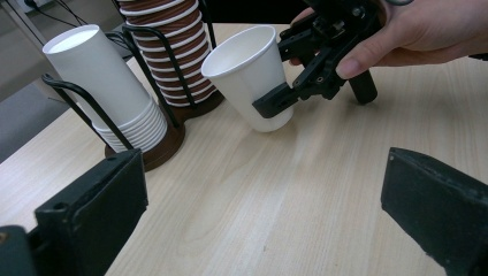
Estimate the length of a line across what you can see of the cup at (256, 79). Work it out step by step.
True size ≈ 6.8 cm
Endpoints: (230, 104), (280, 58)
Size in pixels = √((280 − 230)² + (104 − 58)²) = 68 px
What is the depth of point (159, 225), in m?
0.247
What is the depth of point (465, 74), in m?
0.311
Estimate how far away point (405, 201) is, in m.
0.079
